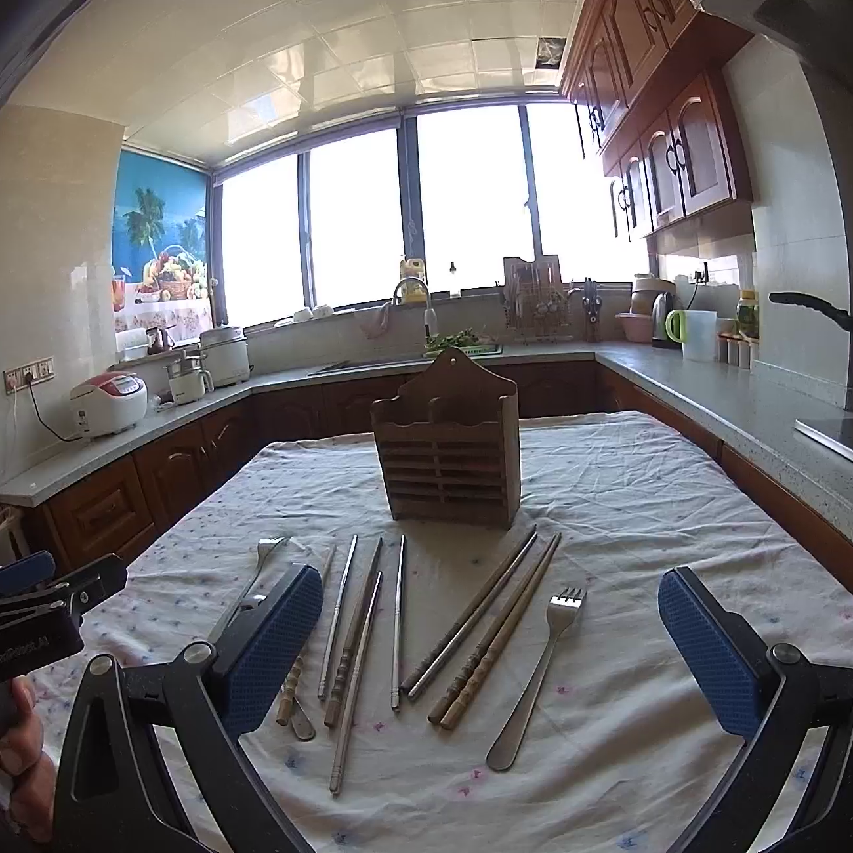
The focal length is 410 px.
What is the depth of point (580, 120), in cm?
150.3
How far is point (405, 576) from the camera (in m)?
0.357
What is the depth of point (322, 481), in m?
0.584
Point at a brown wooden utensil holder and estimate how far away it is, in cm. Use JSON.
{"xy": [449, 453], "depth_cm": 41.4}
